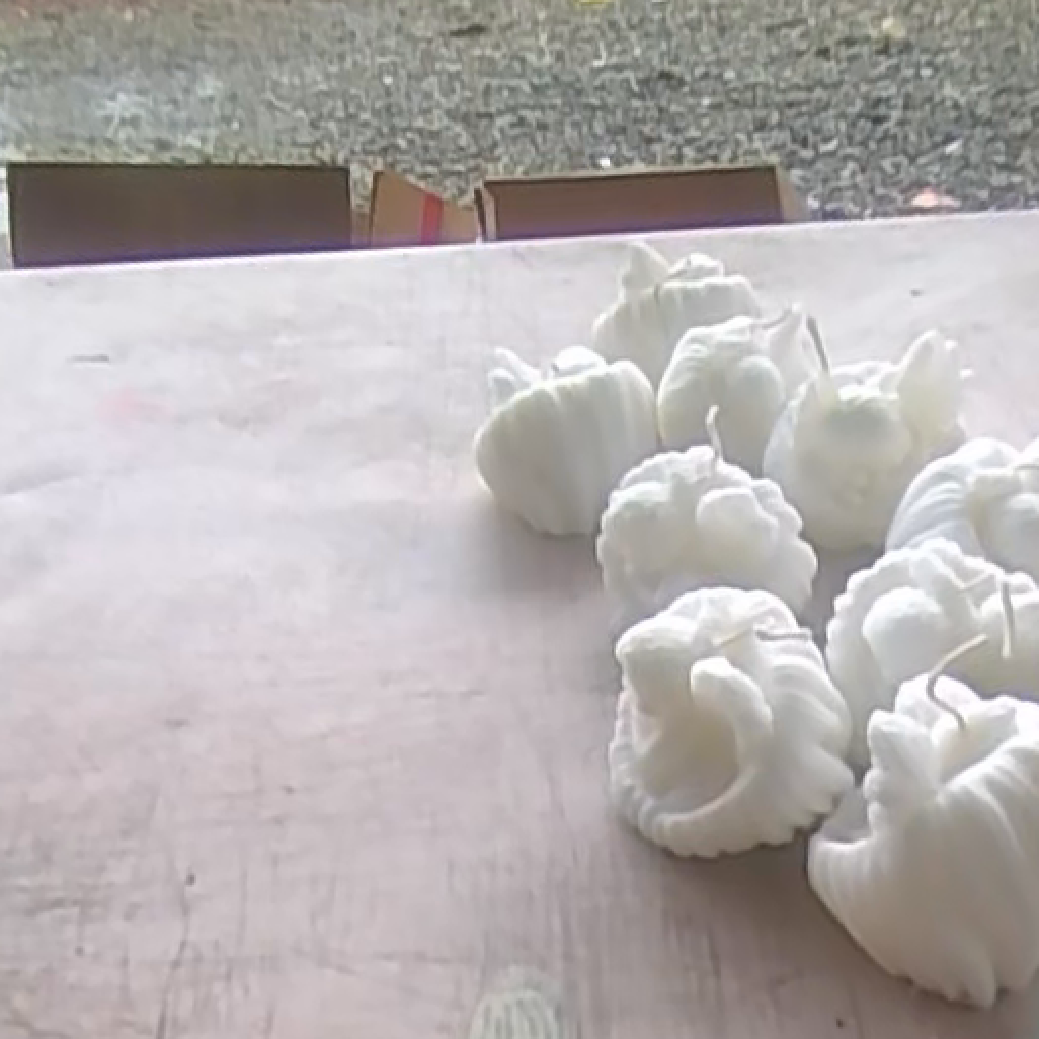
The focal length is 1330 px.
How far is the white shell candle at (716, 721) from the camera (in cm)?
36.2
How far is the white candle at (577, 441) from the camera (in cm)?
50.4
